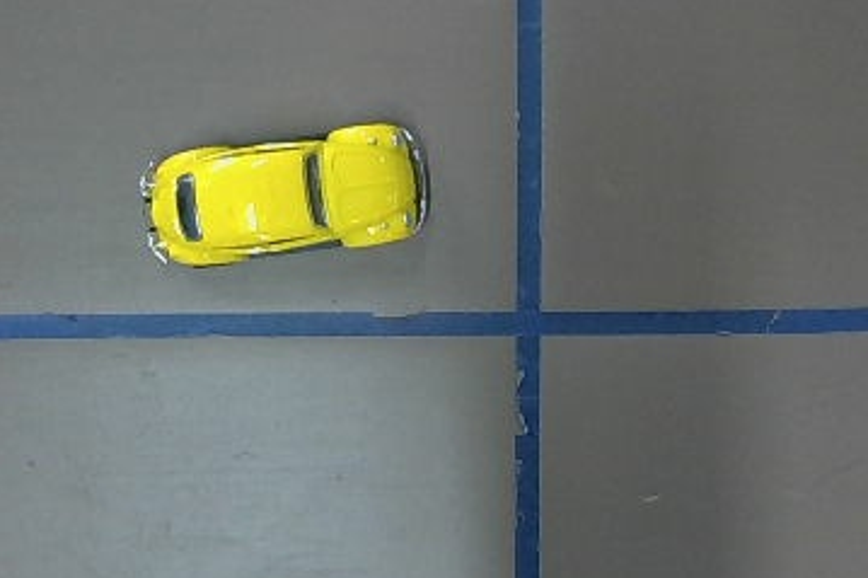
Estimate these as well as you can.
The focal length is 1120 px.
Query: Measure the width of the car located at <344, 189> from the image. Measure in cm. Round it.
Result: 4
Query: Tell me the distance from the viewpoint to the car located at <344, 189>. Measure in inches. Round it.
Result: 17
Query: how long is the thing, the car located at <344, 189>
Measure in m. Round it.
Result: 0.11
